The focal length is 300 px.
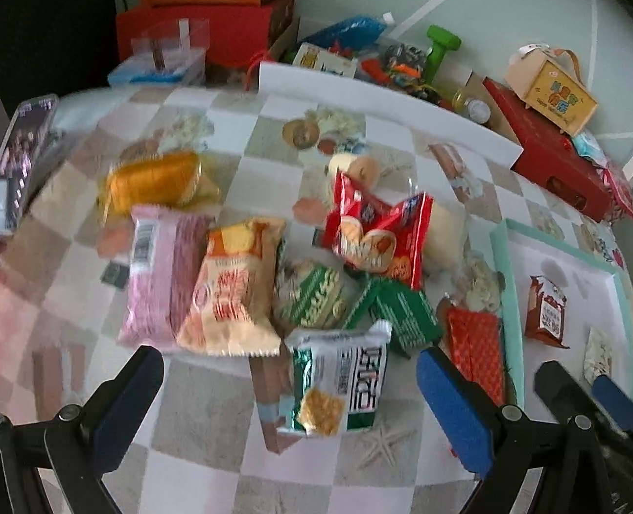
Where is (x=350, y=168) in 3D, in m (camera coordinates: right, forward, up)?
(0.030, 0.248, 0.075)

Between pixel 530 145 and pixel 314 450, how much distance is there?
1.795 feet

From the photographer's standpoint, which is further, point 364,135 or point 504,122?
point 504,122

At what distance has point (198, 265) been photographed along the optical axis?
184mm

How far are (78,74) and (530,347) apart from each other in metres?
0.742

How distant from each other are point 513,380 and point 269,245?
0.230m

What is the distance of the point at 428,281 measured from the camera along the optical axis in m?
0.251

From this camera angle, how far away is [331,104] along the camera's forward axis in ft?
1.195

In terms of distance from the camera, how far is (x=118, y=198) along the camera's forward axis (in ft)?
0.630

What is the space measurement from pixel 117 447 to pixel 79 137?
37.0 centimetres

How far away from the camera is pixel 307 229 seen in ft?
0.827

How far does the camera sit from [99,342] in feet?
0.557

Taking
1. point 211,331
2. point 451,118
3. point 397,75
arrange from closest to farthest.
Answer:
point 211,331 → point 451,118 → point 397,75

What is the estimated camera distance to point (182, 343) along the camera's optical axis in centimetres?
16.5

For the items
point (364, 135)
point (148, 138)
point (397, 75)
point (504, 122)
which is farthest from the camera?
point (397, 75)

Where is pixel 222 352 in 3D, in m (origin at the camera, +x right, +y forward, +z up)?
(-0.054, 0.165, -0.056)

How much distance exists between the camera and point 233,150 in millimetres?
281

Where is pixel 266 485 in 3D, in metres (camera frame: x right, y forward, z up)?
(-0.029, 0.150, -0.146)

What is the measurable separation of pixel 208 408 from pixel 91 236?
0.568ft

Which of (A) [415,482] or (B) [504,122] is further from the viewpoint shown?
(B) [504,122]

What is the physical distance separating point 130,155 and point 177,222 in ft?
0.460

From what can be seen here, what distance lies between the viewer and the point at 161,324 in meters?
0.163

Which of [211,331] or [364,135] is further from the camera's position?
[364,135]
